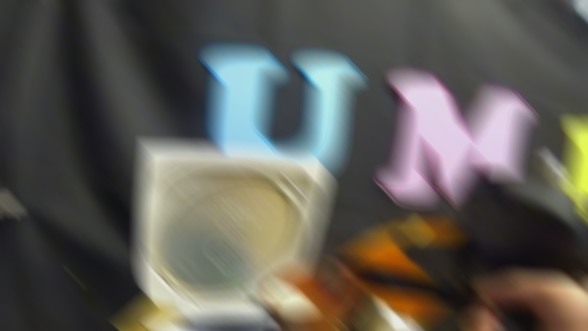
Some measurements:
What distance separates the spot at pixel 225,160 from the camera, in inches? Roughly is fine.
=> 16 inches.
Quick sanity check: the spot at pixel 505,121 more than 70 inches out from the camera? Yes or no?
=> No.
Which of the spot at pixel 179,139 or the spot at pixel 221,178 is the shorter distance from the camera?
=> The spot at pixel 221,178.
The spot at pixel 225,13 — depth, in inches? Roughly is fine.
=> 30 inches.
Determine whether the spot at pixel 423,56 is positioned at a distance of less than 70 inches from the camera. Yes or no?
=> Yes.
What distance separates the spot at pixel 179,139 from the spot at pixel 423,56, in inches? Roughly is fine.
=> 23 inches.
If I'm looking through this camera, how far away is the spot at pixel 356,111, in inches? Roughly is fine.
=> 31 inches.
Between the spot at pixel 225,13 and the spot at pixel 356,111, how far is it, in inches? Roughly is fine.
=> 15 inches.
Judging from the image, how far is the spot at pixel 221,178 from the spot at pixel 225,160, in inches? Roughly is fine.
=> 1 inch.
